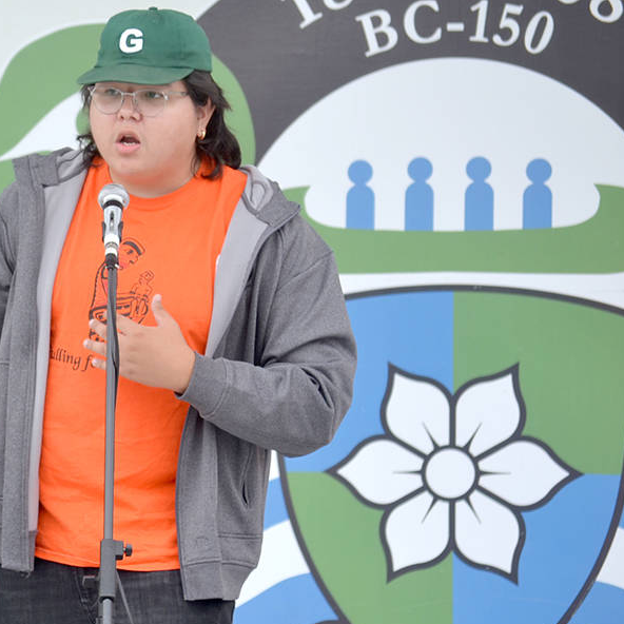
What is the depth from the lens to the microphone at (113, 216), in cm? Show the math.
Edges: (114, 183), (114, 257)
Actual size parallel to the image plane ≈ 10.5 cm
Size in pixels = 257 − 183 = 74 px
Focal length ≈ 4740 px
Distance from the camera = focal length × actual size ÷ size in pixels = 4740 × 10.5 ÷ 74 = 672.6 cm
